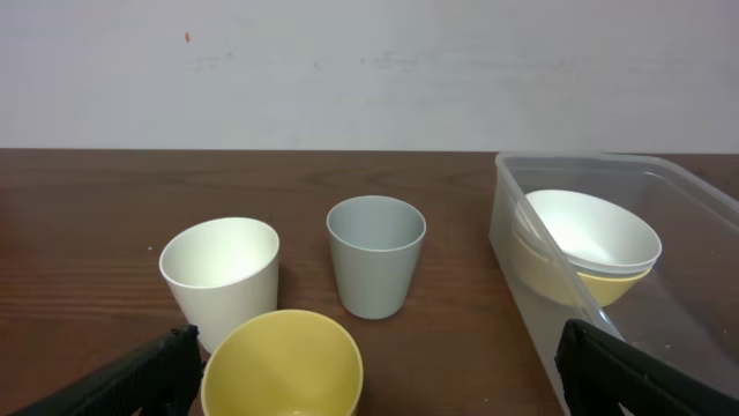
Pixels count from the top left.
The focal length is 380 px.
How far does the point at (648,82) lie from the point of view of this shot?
56.0 centimetres
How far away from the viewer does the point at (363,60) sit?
52.5 centimetres
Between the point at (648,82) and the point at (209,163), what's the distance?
66.9 centimetres
